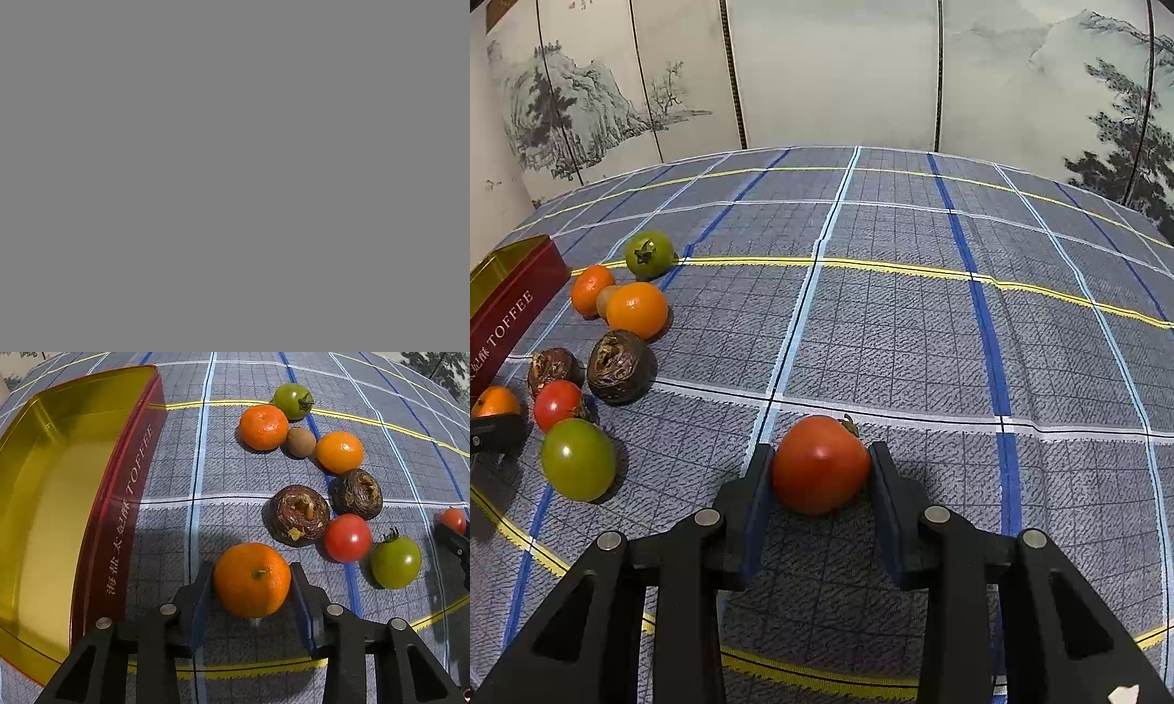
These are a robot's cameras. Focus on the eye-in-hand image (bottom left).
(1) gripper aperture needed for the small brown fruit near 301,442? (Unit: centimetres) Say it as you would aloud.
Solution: two centimetres
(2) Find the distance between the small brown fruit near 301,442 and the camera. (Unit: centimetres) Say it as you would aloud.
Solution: sixteen centimetres
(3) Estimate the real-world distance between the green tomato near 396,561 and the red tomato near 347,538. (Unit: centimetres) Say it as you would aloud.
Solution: four centimetres
